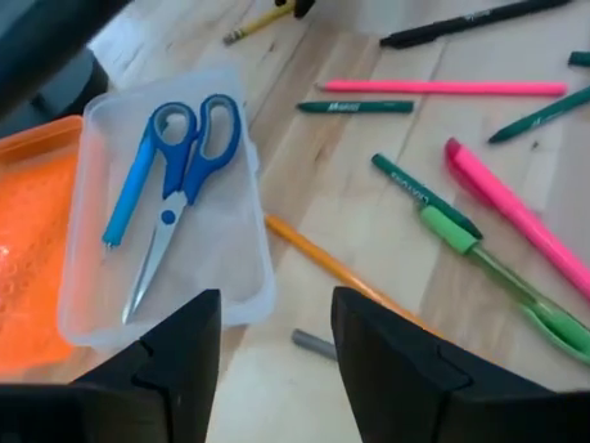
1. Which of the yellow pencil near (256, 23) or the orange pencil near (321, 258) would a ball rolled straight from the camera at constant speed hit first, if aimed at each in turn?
The orange pencil.
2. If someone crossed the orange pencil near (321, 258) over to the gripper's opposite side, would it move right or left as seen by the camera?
Left.
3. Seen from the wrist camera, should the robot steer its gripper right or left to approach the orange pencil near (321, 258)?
Right.
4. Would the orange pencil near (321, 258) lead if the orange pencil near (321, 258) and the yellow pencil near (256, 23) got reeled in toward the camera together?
Yes.
